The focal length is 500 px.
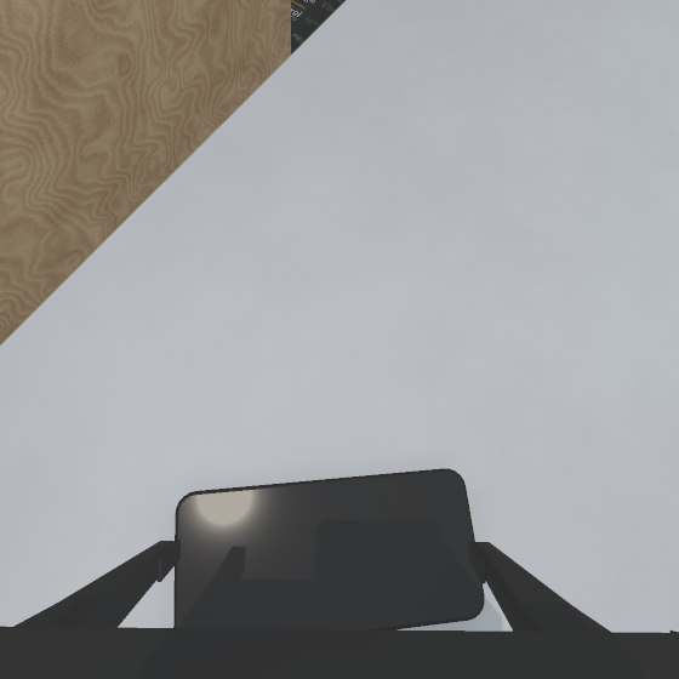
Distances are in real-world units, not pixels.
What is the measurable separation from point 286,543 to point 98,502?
9.5cm

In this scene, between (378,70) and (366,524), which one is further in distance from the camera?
(378,70)

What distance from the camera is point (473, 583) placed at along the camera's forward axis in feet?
0.803

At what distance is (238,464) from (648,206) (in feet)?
1.037

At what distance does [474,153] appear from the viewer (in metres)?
0.346

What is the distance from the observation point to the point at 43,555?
0.239 m

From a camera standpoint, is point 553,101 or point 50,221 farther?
point 50,221

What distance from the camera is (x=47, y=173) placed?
62.6cm

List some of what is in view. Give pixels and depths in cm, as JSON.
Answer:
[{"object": "phone", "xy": [327, 554], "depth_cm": 24.3}]

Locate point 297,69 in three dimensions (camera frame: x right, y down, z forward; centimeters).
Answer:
(-3.0, -19.1, 35.7)

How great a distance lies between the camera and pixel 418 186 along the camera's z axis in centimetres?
33.2

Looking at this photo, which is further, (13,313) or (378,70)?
(13,313)

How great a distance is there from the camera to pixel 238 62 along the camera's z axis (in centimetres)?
83.4

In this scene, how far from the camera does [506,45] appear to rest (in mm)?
384

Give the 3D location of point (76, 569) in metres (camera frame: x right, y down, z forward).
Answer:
(-0.124, 0.109, 0.239)

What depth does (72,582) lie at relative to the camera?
237 millimetres

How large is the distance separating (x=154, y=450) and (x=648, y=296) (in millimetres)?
308

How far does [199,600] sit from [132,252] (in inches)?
7.55
